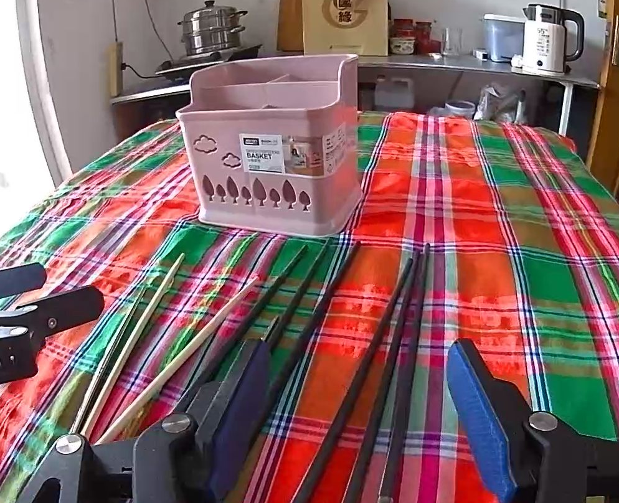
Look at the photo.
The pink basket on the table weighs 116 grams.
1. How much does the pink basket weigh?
116 grams
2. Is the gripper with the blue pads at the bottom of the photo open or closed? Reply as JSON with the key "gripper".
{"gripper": "open"}
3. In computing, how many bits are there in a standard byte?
Eight bits
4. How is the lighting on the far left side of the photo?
It is very bright and washed out at the far left edge.
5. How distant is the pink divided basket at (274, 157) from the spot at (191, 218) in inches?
Around 4.8 in, point to point.
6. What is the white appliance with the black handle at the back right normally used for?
Boiling water
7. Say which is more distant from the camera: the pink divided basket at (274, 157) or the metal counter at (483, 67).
The metal counter is more distant.
